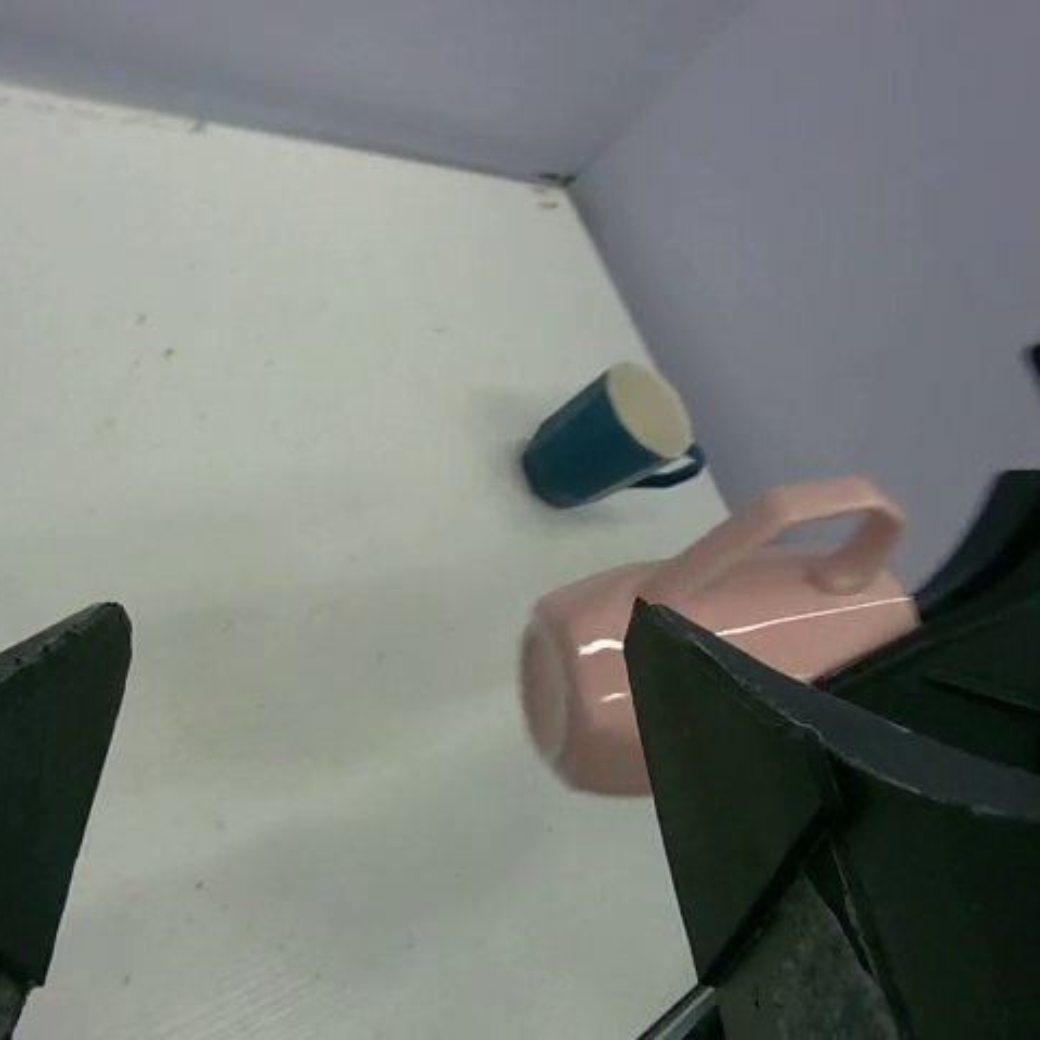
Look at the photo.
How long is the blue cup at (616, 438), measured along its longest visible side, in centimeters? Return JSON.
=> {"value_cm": 12.8}
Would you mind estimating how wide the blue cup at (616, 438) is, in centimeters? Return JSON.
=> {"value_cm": 7.8}
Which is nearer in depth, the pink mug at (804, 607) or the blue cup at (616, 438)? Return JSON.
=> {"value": "pink mug"}
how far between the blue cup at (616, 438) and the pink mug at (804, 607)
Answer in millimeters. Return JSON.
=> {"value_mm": 349}
